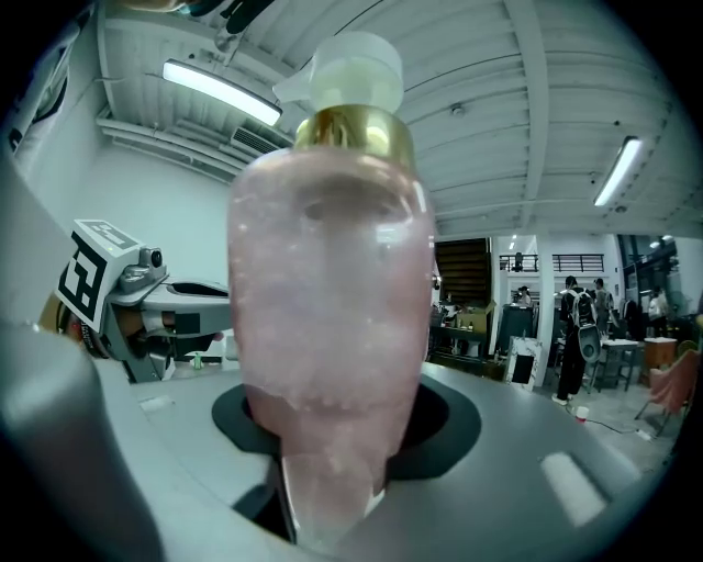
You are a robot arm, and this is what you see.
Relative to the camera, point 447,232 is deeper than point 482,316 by 62 centimetres.
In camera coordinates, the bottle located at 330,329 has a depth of 4 centimetres.
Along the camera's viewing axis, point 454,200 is 221 centimetres out.
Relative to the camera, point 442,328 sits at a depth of 270 centimetres.
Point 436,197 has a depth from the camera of 225 centimetres.
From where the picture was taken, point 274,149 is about 151 centimetres away.
